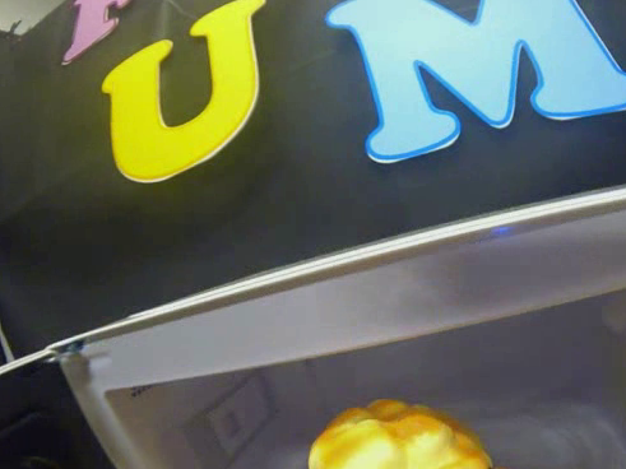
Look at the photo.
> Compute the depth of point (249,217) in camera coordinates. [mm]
Around 499 mm.
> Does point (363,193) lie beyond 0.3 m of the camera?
Yes
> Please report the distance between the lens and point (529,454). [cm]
23.5 cm, roughly.
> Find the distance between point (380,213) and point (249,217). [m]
About 0.157 m apart.
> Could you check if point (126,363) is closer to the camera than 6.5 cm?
No
